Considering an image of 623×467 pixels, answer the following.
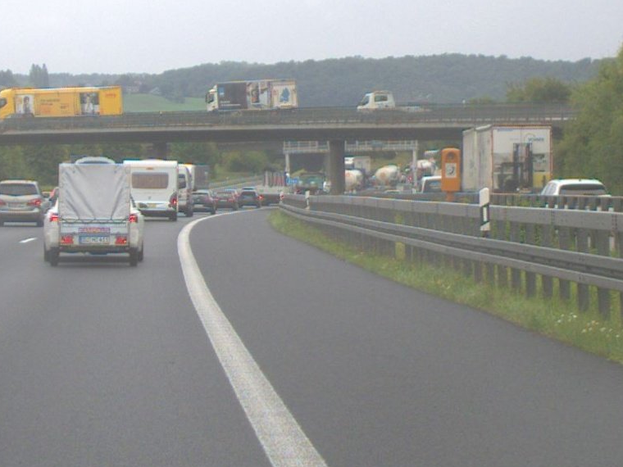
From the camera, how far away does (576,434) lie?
1674 centimetres

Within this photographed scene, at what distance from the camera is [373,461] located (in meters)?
15.2

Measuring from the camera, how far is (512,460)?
15106mm

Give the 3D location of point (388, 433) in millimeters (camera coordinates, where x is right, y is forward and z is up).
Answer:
(446, 16504, -1163)

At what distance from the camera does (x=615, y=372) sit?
72.5 feet

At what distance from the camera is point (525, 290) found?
3441 cm

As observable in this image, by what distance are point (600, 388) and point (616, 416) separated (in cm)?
218

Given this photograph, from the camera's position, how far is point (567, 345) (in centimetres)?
2571

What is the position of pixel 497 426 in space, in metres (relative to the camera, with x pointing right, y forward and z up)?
(1.14, 17.45, -1.18)

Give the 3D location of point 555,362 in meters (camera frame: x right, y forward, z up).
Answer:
(2.00, 23.22, -1.05)

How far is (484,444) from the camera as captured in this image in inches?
632

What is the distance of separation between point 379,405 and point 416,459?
369 cm

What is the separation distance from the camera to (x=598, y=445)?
16127mm

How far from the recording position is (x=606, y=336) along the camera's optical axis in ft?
85.5
